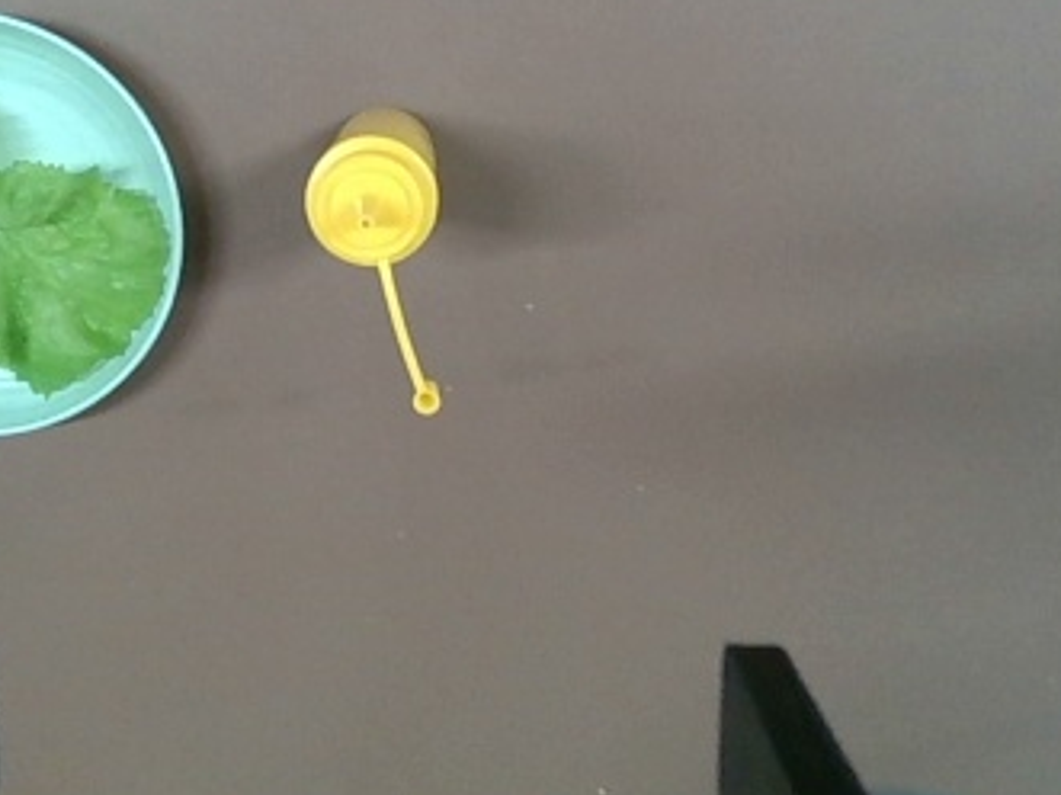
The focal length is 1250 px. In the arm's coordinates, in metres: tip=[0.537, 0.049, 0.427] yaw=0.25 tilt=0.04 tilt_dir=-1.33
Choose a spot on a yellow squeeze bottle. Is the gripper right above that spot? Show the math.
Yellow squeeze bottle: at (373, 197)
Where the gripper would land: (418, 203)
Gap right in the picture: about -0.013 m
Gap up in the picture: about 0.024 m
Picture right, in the arm's axes = (cos(yaw), sin(yaw)) = (cos(0.25), sin(0.25)) = (0.969, 0.247)
Picture up, in the arm's axes = (-sin(yaw), cos(yaw)) = (-0.247, 0.969)
Move = gap right * picture right + gap up * picture up = -0.013 * (0.969, 0.247) + 0.024 * (-0.247, 0.969) = (-0.019, 0.020) m
Target = tip + move = (0.537, 0.049) + (-0.019, 0.020) = (0.518, 0.069) m
Distance to move = sqrt((-0.019)^2 + 0.020^2) = 0.028 m
Lined up (within 0.02 m)? 0.028 >= 0.02, so no
